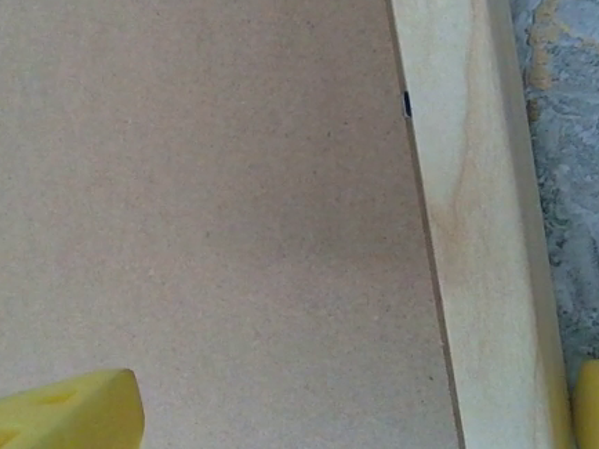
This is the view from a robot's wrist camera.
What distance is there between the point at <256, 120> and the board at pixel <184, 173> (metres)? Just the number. 0.029
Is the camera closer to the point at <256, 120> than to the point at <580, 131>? No
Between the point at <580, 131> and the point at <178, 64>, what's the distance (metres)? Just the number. 0.111
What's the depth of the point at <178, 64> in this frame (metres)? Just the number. 0.155
